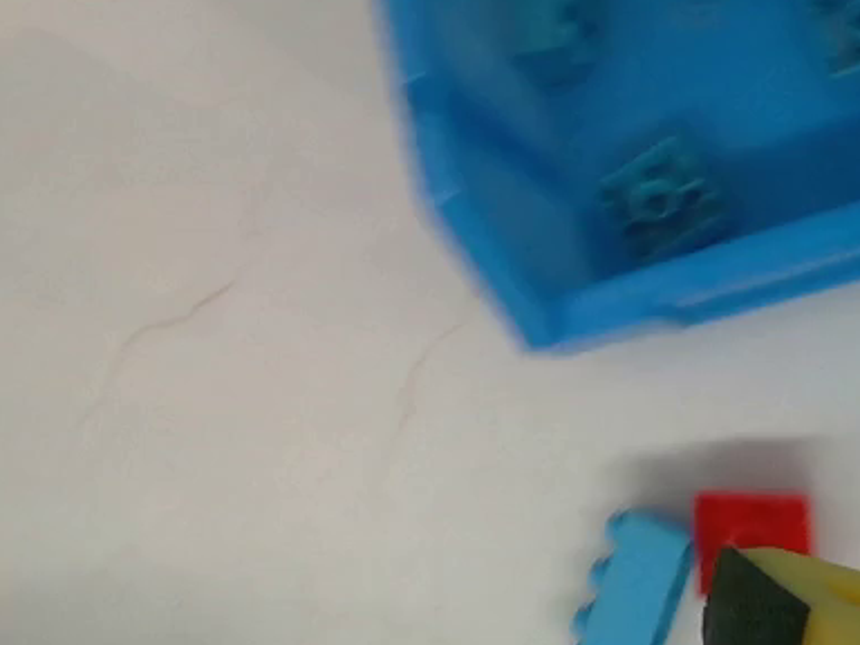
Q: So in this frame, is the gripper off to the left or the right of the loose light blue brick at (628, 610)?
A: left
Q: To withdraw sideways from the red brick at (751, 527), should the gripper move to the left or to the right?
A: left
Q: Is a 60 mm forward movement of the gripper going to undershoot the red brick at (751, 527) with the fingertips? Reply YES or NO.
A: YES
